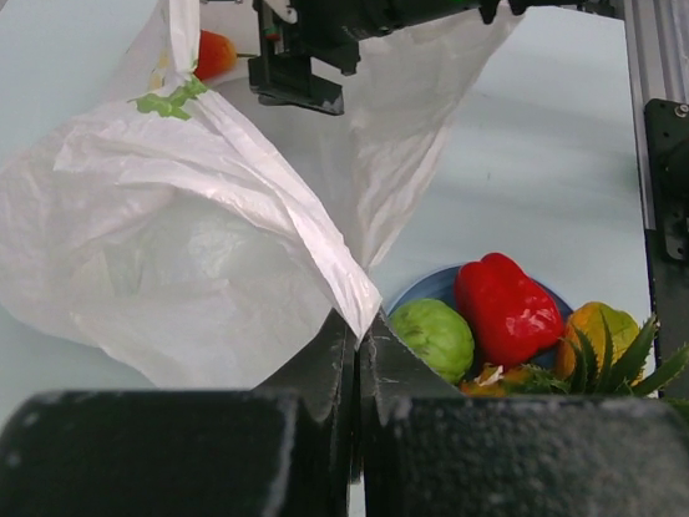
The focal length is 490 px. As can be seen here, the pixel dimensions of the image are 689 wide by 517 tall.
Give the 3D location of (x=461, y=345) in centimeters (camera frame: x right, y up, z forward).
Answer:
(8.4, -6.3, 34.7)

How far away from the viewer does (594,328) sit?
0.346 m

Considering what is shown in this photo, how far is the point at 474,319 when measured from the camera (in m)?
0.369

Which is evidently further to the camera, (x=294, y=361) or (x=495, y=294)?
(x=495, y=294)

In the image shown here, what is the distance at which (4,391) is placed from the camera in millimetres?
383

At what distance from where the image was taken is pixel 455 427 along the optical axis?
3.3 cm

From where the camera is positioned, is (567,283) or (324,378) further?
(567,283)

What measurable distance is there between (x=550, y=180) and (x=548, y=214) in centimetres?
4.1

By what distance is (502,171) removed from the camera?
0.491 metres

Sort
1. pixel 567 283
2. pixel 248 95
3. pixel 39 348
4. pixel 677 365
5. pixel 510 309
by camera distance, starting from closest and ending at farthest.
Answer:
1. pixel 677 365
2. pixel 510 309
3. pixel 39 348
4. pixel 567 283
5. pixel 248 95

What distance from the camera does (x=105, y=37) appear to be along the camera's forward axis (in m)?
0.526

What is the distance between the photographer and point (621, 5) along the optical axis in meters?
0.603

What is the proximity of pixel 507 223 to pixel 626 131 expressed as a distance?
0.194 m

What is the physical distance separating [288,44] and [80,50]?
335 mm

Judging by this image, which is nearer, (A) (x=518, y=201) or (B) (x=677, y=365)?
(B) (x=677, y=365)

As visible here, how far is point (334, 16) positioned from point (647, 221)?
377 millimetres

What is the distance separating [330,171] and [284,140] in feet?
0.194

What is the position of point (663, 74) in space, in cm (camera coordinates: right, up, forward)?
(37.8, 21.8, 55.4)

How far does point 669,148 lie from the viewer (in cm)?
49.8

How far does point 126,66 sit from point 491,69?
39.3cm

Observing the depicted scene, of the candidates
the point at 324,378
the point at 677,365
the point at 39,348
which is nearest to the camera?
the point at 324,378

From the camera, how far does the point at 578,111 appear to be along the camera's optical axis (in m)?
0.528

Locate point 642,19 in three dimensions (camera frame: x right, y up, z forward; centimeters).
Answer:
(37.5, 30.1, 58.8)
